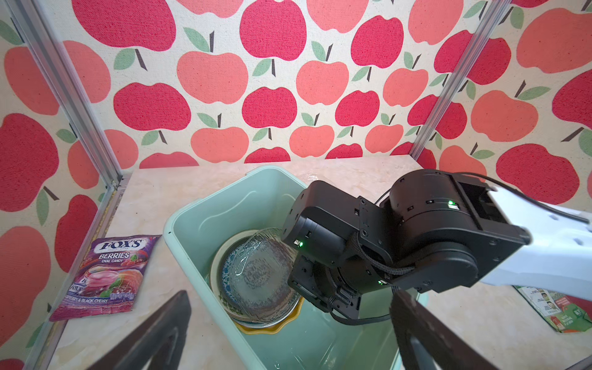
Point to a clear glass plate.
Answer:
(256, 272)

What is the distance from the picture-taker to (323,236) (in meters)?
0.183

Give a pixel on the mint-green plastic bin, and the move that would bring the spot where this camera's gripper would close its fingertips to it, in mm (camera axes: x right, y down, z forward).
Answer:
(179, 249), offset (-159, 40, 200)

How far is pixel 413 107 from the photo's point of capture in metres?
0.854

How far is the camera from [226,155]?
2.441 feet

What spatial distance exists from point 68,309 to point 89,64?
0.497 m

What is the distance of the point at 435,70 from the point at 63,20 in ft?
3.538

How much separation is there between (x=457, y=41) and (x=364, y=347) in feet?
3.061

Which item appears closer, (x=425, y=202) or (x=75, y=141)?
(x=425, y=202)

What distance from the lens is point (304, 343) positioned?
0.396 meters

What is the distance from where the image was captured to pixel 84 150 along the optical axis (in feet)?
1.854

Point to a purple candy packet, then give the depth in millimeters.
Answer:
[102,275], 407 millimeters

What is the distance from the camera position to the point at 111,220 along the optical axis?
21.45 inches

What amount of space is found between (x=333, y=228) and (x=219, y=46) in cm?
57.3

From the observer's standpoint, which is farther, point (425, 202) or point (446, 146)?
point (446, 146)

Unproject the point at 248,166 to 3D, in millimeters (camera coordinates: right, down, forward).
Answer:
(-159, -51, 757)

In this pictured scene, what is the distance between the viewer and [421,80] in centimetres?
78.6

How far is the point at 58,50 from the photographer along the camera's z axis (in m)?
0.454

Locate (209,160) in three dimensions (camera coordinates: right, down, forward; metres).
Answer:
(-0.293, -0.069, 0.738)

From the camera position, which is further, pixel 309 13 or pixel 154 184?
pixel 154 184
